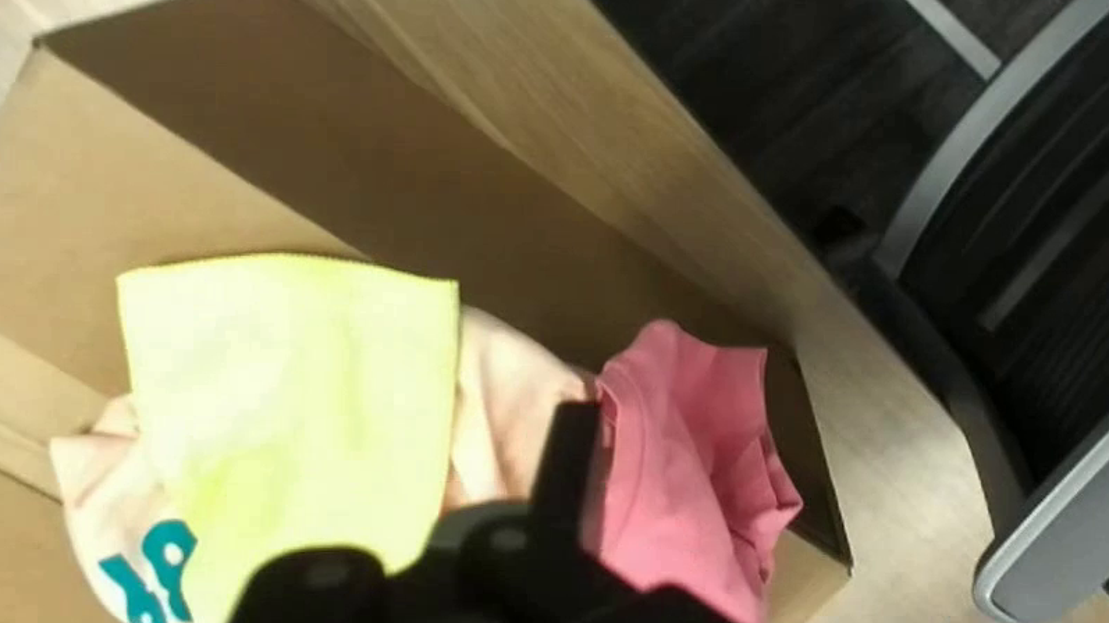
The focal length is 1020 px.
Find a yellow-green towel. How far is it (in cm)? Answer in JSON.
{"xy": [290, 346], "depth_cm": 44.7}
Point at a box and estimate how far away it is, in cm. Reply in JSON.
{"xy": [210, 131], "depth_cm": 46.1}
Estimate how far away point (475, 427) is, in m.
0.452
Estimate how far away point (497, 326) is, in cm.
45.9
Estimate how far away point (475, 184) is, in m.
0.624
